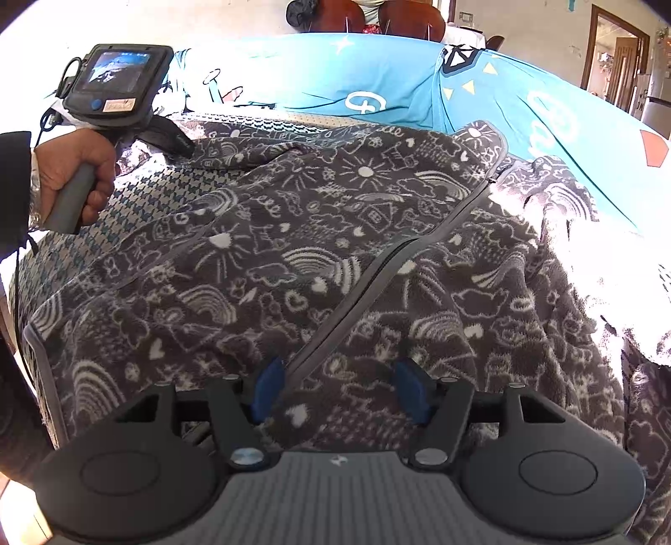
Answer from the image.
From the camera's viewpoint, the farther of point [580, 350] and the single dark grey fleece @ [335, 234] is the single dark grey fleece @ [335, 234].
Going straight from the single dark grey fleece @ [335, 234] to point [580, 350] covers 20 cm.
The distance of point [507, 241] from point [450, 221] is about 5 cm.
